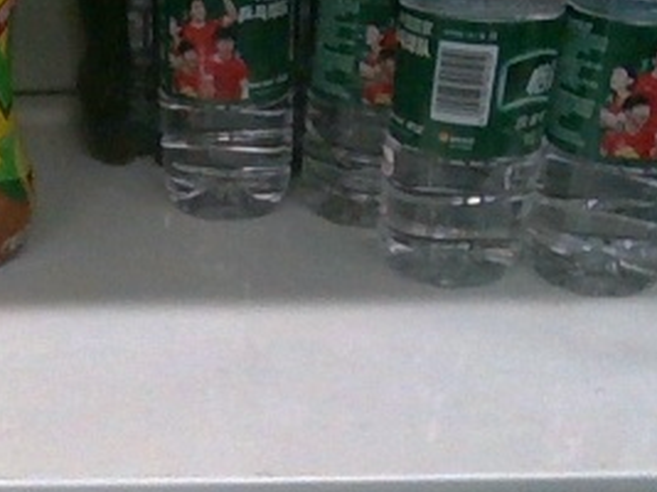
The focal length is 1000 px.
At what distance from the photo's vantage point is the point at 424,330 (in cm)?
40.7

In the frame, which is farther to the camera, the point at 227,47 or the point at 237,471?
the point at 227,47

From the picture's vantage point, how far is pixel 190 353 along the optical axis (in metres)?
0.38

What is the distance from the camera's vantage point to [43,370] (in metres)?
0.36

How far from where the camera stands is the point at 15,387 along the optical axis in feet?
1.15

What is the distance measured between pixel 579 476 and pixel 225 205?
0.724 feet

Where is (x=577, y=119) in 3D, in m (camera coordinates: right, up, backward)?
(0.096, 0.049, -0.412)

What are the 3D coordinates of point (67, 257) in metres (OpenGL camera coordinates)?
(-0.119, -0.005, -0.443)

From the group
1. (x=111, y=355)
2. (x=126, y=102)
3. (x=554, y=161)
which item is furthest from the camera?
(x=126, y=102)

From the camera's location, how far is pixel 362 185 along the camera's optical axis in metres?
0.47

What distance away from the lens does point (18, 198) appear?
16.62 inches

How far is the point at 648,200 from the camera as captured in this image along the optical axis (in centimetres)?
41.9

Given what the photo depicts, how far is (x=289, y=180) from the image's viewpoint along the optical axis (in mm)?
500

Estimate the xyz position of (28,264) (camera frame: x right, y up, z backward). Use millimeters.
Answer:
(-136, -8, -435)

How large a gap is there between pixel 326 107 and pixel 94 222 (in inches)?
4.88

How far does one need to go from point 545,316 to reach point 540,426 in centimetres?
7.8

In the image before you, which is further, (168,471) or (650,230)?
(650,230)

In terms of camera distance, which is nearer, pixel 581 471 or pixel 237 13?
pixel 581 471

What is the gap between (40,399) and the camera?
1.135ft

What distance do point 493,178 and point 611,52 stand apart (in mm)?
63

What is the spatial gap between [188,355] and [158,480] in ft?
0.24

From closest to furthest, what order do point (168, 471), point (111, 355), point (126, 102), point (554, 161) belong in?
point (168, 471), point (111, 355), point (554, 161), point (126, 102)

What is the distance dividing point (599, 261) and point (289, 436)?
0.548 feet
